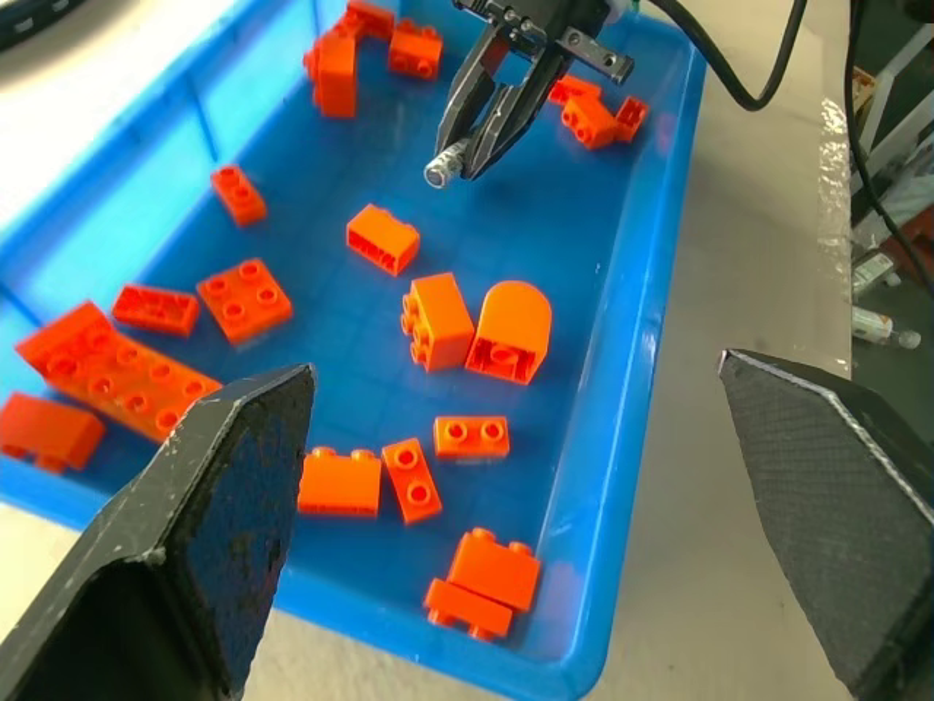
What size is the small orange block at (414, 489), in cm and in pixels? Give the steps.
True size ≈ 2.9 cm
Opposite edges: (399, 442), (424, 517)
Apparent size = sqrt((424 - 399)^2 + (517 - 442)^2) = 79 px
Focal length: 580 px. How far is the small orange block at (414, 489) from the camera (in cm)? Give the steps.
Depth = focal length * true size / apparent size = 580 * 2.9 / 79 = 21.3 cm
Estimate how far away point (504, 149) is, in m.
0.28
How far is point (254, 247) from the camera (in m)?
0.27
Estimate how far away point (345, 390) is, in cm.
24.0
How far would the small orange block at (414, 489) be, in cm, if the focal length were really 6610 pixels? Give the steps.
Depth = focal length * true size / apparent size = 6610 * 2.9 / 79 = 242.6 cm
